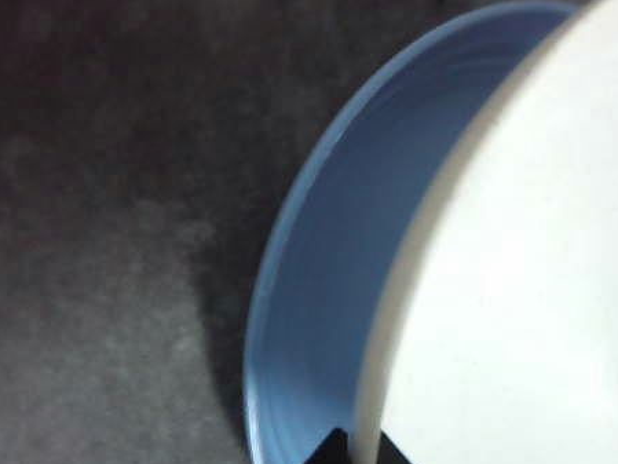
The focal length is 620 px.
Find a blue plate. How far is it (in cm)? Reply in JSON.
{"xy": [322, 298], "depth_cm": 17.7}
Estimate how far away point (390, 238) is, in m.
0.188
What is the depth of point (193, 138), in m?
0.158
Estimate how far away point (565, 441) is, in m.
0.166
